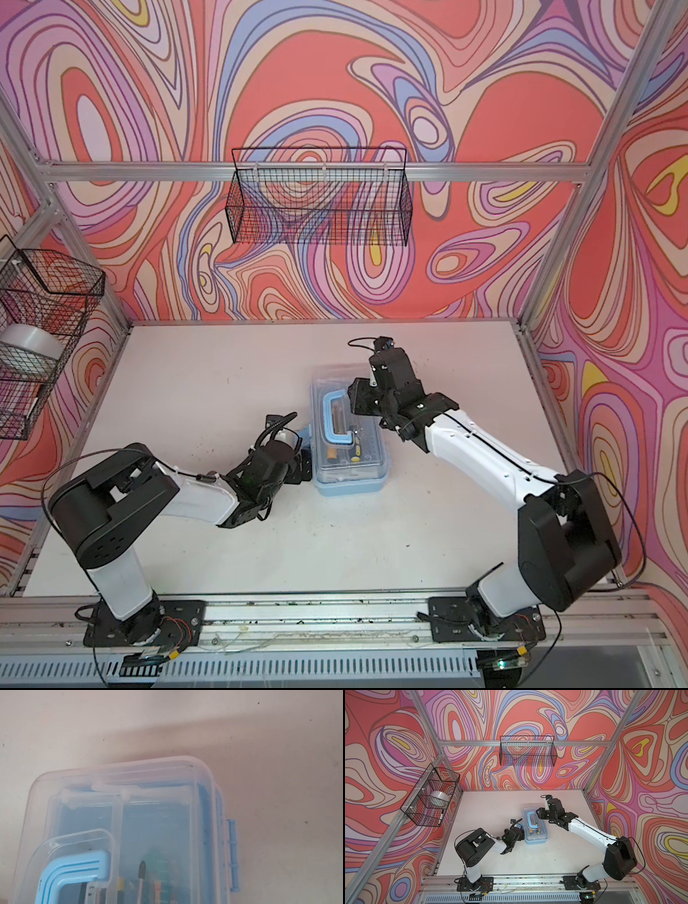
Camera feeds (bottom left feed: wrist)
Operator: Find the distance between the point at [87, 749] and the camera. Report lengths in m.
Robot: approx. 0.33 m
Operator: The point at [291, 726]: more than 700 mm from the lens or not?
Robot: no
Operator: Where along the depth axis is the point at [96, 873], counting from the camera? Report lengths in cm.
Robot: approx. 15 cm
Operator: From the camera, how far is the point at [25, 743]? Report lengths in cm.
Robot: approx. 36 cm
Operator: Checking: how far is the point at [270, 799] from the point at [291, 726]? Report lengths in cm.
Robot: approx. 8 cm
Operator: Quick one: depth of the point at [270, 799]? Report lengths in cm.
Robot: approx. 28 cm
